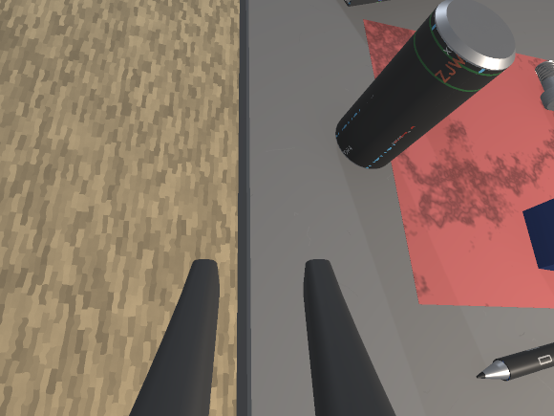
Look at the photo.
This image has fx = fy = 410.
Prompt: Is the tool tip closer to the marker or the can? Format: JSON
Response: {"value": "can"}

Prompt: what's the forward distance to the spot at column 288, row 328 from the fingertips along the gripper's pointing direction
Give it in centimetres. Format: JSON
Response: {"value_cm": 6.9}

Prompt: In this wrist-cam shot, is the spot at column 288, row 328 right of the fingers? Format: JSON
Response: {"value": true}

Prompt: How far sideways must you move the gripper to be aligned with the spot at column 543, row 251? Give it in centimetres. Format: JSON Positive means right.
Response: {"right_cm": 23.4}

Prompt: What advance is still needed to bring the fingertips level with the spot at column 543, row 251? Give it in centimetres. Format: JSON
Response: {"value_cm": 15.2}

